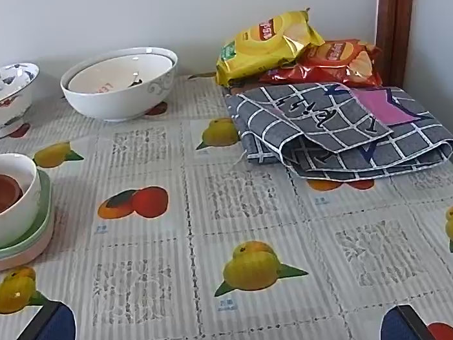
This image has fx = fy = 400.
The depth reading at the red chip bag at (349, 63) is 58.3 centimetres.
